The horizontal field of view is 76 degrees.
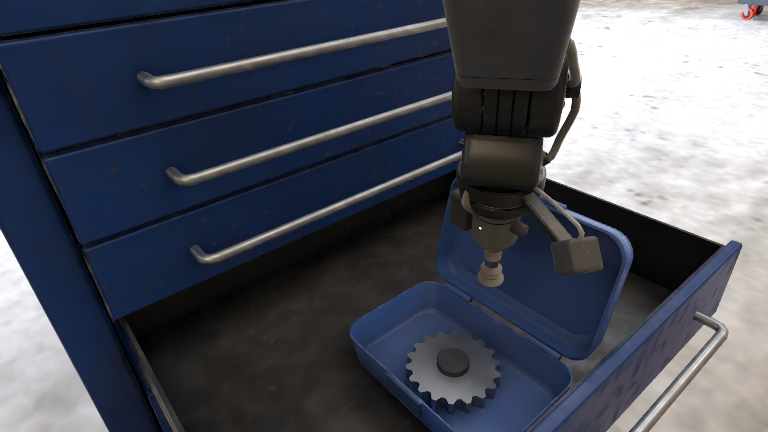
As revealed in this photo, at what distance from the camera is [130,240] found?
463 mm

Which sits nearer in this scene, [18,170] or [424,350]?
[18,170]

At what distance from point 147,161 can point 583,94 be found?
110.26 inches

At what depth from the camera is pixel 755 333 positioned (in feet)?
3.943

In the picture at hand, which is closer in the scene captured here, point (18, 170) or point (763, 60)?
point (18, 170)

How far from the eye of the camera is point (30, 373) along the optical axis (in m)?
1.199

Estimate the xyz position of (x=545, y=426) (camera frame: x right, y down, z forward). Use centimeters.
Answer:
(12.1, 15.8, 36.8)

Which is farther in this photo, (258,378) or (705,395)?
(705,395)

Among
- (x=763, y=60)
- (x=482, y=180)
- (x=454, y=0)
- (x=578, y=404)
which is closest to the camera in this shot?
(x=454, y=0)

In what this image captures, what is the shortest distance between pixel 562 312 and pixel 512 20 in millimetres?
383

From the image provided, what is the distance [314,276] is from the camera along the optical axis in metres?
0.694

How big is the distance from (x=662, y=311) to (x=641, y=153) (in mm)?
1875

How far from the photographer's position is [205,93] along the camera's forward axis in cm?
45.6

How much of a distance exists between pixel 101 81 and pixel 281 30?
0.169 m

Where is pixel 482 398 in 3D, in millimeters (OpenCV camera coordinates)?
(97, 180, 483)

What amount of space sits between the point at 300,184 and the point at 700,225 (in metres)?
1.551

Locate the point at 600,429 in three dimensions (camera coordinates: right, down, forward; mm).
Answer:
(201, 198, 454)

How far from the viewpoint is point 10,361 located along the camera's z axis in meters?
1.236

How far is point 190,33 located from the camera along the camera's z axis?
0.428m

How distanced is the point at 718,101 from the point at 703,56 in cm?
101.1

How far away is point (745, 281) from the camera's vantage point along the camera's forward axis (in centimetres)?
136.7

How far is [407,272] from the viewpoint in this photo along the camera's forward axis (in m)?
0.692

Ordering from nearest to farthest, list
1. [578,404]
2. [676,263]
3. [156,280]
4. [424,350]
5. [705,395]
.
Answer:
[578,404]
[156,280]
[424,350]
[676,263]
[705,395]
